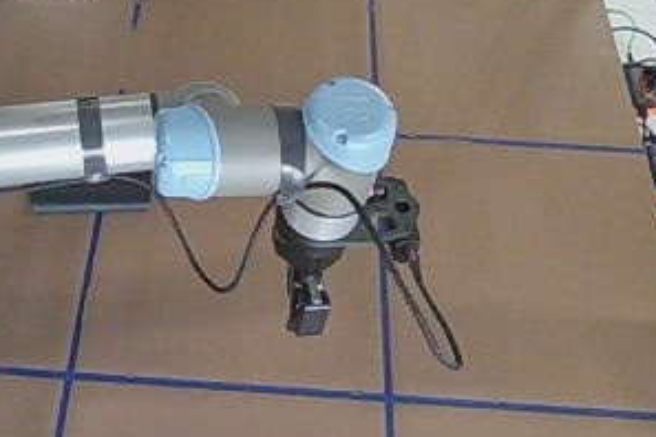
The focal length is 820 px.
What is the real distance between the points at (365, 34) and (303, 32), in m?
0.103
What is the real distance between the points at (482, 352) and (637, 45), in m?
0.736
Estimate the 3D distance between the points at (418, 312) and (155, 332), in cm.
34.2
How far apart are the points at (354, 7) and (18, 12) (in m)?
0.572
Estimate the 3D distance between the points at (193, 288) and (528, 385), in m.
0.441
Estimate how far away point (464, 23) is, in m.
1.373
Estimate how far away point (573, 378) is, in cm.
102.1
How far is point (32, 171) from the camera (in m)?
0.756
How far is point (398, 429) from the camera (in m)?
0.986
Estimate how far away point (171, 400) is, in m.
1.003
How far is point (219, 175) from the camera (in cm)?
64.5
